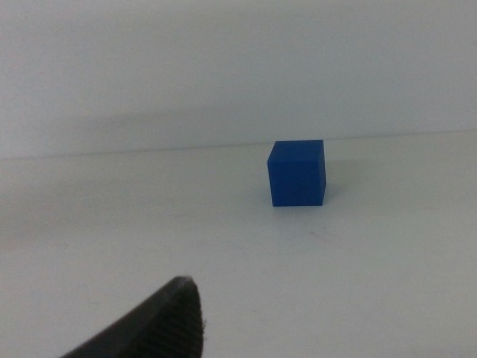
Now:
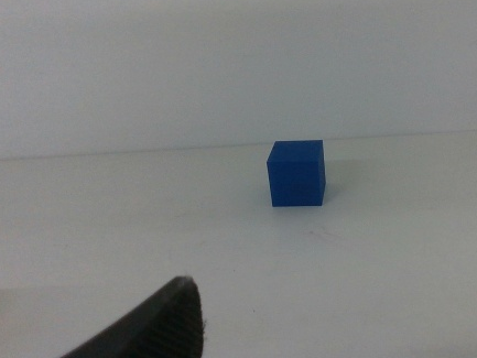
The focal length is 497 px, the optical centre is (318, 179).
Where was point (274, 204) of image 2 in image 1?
[275, 204]
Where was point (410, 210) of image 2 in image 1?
[410, 210]
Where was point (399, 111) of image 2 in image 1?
[399, 111]
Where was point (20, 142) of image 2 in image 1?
[20, 142]
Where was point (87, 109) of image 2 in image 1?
[87, 109]
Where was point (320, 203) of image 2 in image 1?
[320, 203]
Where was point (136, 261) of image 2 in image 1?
[136, 261]
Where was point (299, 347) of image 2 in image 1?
[299, 348]
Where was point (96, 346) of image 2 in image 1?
on the gripper
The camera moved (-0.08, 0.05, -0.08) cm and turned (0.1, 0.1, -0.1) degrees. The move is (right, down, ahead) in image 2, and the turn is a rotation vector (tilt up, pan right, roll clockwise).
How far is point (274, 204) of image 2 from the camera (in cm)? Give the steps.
Match in image 1: (275, 204)
Lens distortion: small
With the camera's turn undone = (275, 204) rotated by (-0.1, -0.1, 0.1) degrees = (274, 205)
Parallax in y = 205 - 204 = 1 px, too small to triangulate
Depth ≈ 50.0 cm
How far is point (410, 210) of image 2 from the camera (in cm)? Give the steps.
Match in image 1: (410, 210)
Lens distortion: small
With the camera's turn undone = (410, 210) rotated by (-0.1, -0.1, 0.1) degrees = (409, 211)
Parallax in x = 409 - 410 = -1 px, too small to triangulate
Depth ≈ 47.4 cm
